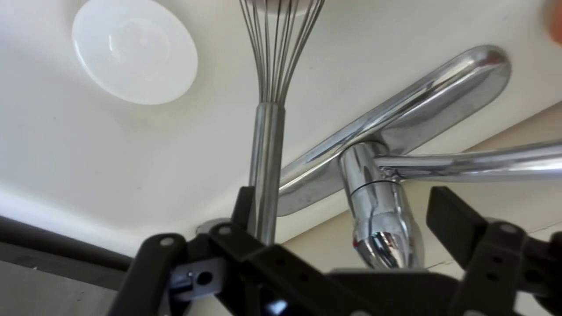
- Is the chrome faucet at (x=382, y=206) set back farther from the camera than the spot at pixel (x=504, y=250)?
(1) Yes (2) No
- (1)
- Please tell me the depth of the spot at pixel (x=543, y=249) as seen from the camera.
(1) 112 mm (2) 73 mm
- (1)
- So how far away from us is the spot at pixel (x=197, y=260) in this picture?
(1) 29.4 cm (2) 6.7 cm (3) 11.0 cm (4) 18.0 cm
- (3)
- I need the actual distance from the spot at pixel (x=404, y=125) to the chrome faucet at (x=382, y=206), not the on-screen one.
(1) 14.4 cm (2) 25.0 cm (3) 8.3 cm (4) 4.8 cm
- (3)
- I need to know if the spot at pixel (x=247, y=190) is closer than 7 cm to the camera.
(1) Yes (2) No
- (2)
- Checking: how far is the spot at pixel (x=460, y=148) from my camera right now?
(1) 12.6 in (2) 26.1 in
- (1)
